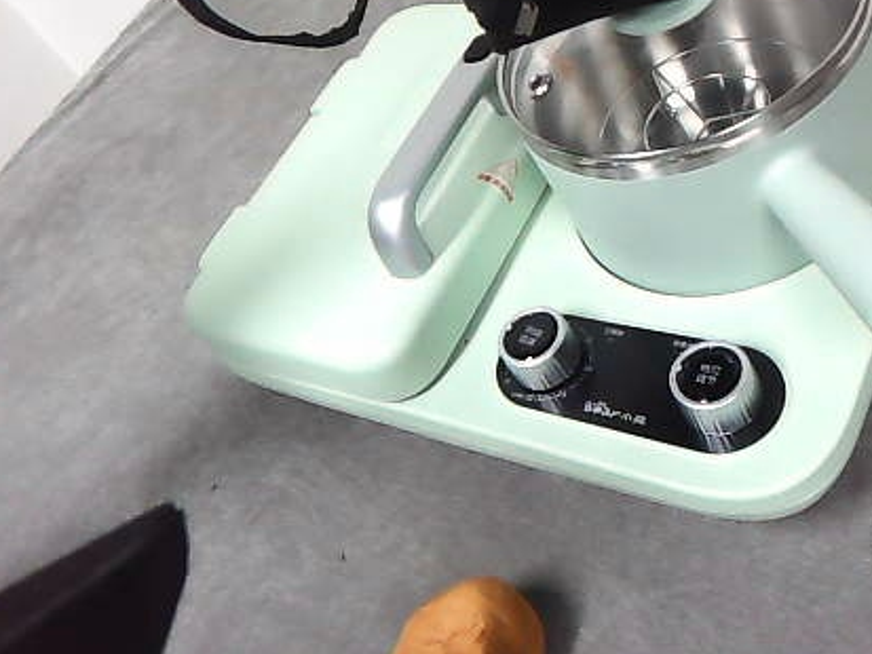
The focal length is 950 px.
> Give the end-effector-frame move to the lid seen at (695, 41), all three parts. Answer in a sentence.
The gripper-frame move from the fingertips to the lid seen at (695, 41) is 68 mm right, 30 mm up and 306 mm forward.
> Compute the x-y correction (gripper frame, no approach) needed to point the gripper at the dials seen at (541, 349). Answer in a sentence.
Aligning the claw with the dials seen at (541, 349) in the end effector's frame takes 4 mm right and 97 mm down.
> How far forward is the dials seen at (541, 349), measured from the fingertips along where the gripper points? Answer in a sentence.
The forward offset of the dials seen at (541, 349) from the gripper's fingertips along the gripper's axis is 275 mm.
